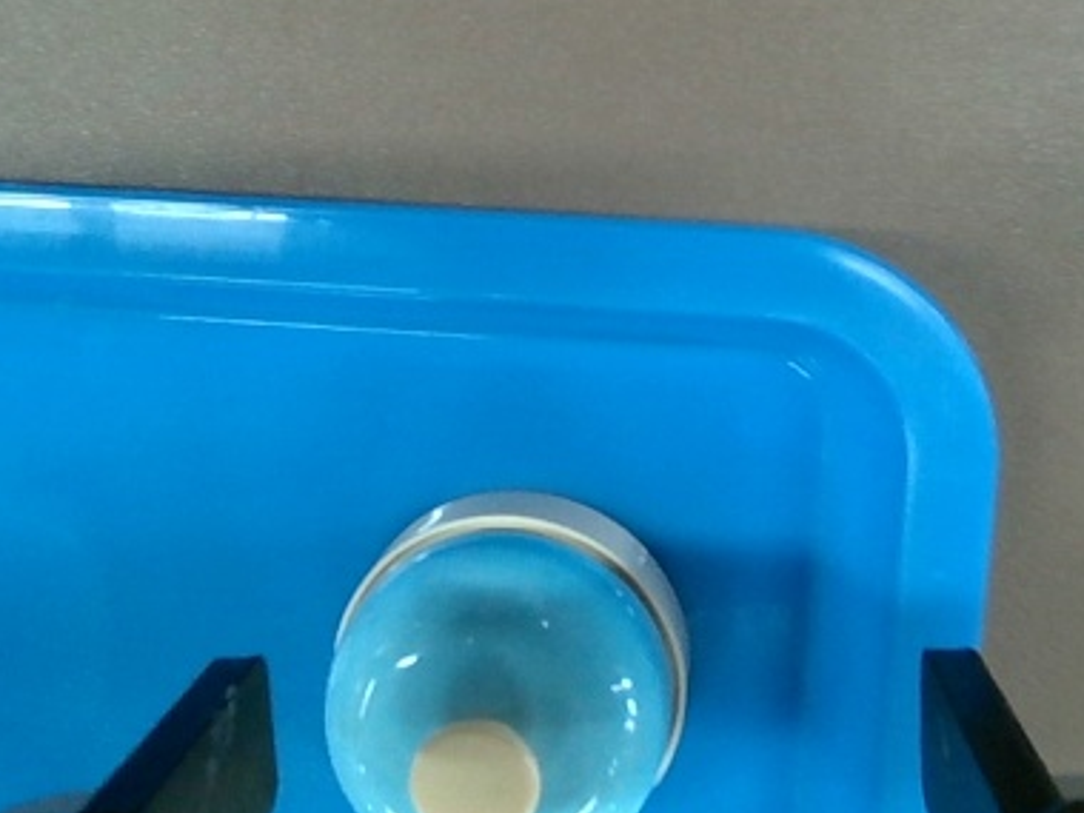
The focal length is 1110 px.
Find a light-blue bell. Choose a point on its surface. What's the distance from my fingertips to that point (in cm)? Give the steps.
Where the fingertips would meet: pixel (596, 671), depth ~ 16.4 cm
Light-blue bell: pixel (509, 720), depth ~ 16.9 cm
Forward = object depth - fingertip depth = 16.9 - 16.4 = 0.5 cm
Right of the fingertips ~ -1.4 cm
Down from the fingertips ~ 0.9 cm
Total distance = sqrt(forward**2 + right**2 + down**2) = sqrt(0.5**2 + (-1.4)**2 + 0.9**2) = 1.7 cm
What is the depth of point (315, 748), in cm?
21.2
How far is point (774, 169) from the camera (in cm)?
19.7
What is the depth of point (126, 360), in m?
0.204
